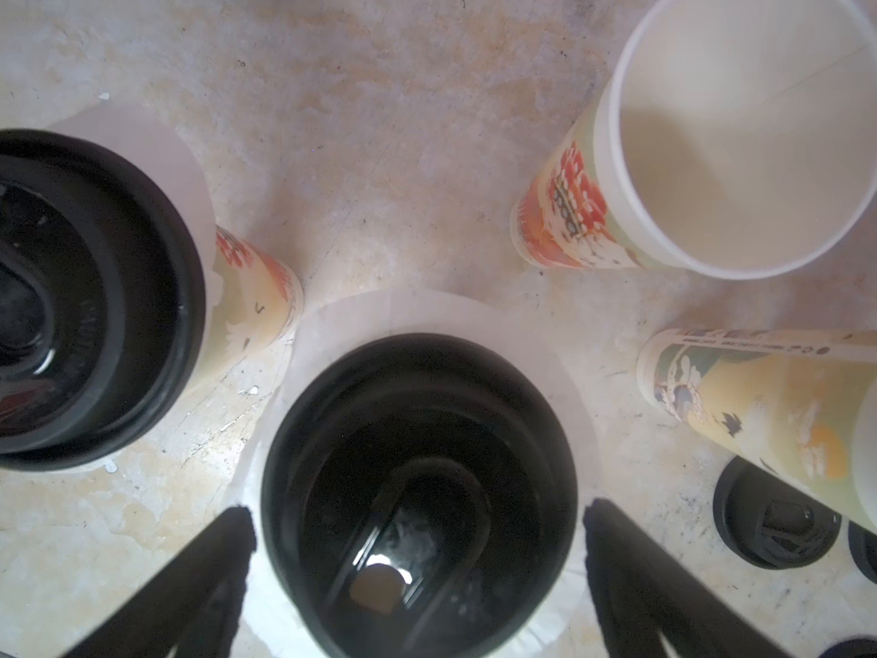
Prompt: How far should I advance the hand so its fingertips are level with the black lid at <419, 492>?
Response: 0.3 in

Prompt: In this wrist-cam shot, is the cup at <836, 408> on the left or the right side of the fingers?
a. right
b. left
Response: a.

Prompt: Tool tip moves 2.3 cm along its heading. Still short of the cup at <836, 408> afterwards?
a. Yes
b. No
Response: a.

